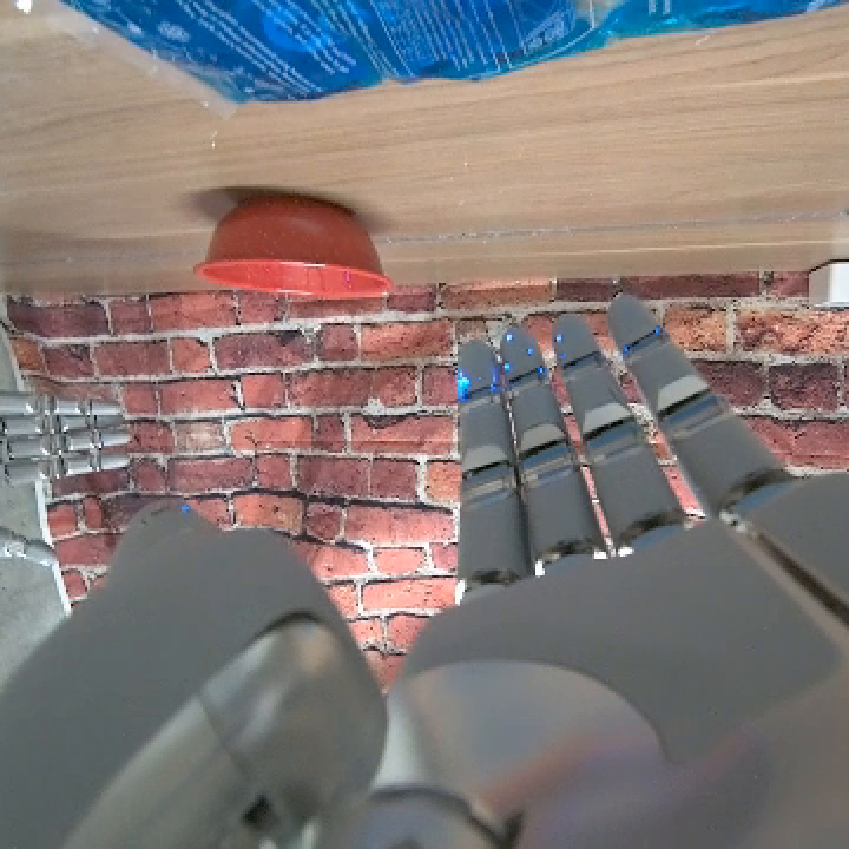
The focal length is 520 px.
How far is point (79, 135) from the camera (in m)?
0.31
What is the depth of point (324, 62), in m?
0.21
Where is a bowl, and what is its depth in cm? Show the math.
Position in the image: (293, 244)
Opposite edges: (214, 234), (376, 251)
Apparent size = √((376 − 214)² + (251 − 234)²) = 163 px
Physical size ≈ 12.2 cm
Depth = focal length × physical size / apparent size = 520 × 12.2 / 163 = 38.9 cm
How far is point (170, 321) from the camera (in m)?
0.95
